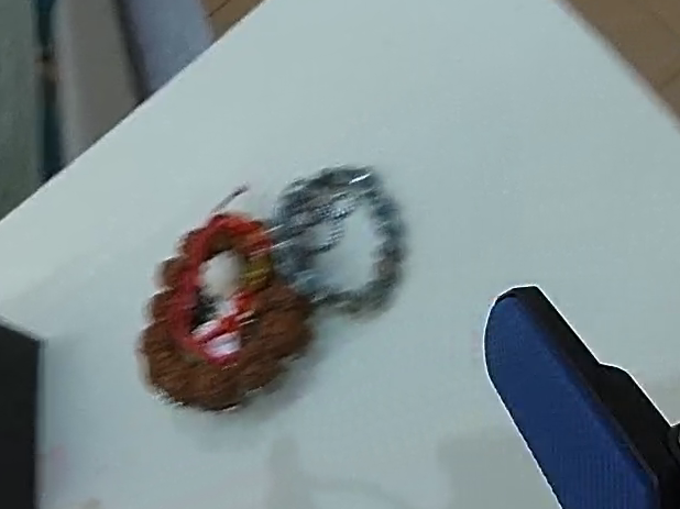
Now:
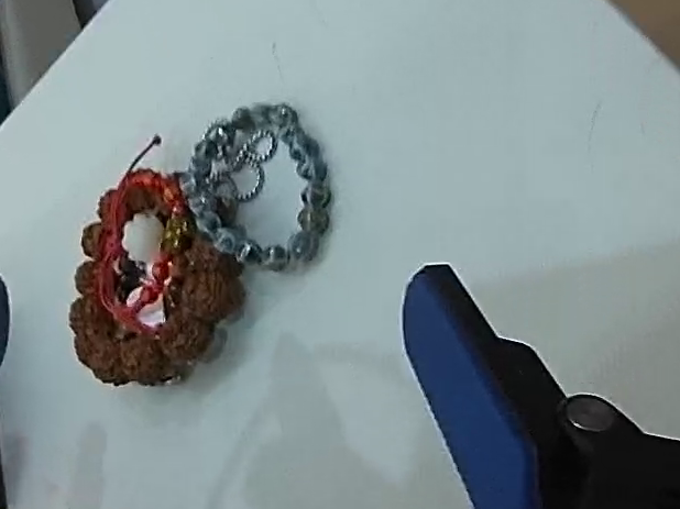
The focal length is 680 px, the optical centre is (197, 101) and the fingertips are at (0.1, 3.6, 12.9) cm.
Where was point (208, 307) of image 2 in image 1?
[283, 340]
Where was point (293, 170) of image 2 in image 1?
[369, 227]
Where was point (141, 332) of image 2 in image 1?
[207, 361]
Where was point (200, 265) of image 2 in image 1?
[277, 303]
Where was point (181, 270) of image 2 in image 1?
[259, 306]
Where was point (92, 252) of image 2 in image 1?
[168, 284]
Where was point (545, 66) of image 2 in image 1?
[603, 154]
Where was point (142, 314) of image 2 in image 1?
[212, 345]
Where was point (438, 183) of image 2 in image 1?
[502, 248]
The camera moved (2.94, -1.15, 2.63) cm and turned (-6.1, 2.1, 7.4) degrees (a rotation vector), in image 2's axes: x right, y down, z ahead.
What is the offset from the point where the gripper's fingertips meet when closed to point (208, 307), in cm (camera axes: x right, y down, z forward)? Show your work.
Match in image 1: (283, 340)
Lens distortion: too large to triangulate
Depth ~ 23.2 cm
Right of the camera ~ 0.4 cm
Down from the camera ~ 7.3 cm
Offset = (right, down, depth) - fingertips = (0.4, 7.3, 23.2) - (0.1, 3.6, 12.9) = (0.3, 3.7, 10.3) cm
Is that point where the fingertips would close? no
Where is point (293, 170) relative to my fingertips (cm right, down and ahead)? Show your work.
Match in image 1: (369, 227)
Lens distortion: too large to triangulate
Depth ~ 25.0 cm
Right of the camera = (x - centre x) * depth / focal length = (293 - 197) * 25.0 / 680 = 3.5 cm
Down from the camera = (y - centre y) * depth / focal length = (170 - 101) * 25.0 / 680 = 2.5 cm
Offset = (right, down, depth) - fingertips = (3.5, 2.5, 25.0) - (0.1, 3.6, 12.9) = (3.4, -1.1, 12.1) cm
Is that point where the fingertips would close? no
